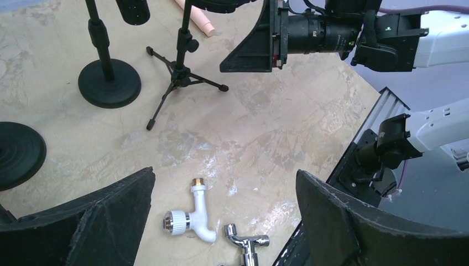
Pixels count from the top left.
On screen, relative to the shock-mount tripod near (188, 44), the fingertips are lower.
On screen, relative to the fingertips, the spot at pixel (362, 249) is lower.
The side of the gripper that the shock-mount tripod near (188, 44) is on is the left.
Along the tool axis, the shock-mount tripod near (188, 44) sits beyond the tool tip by 282 mm.
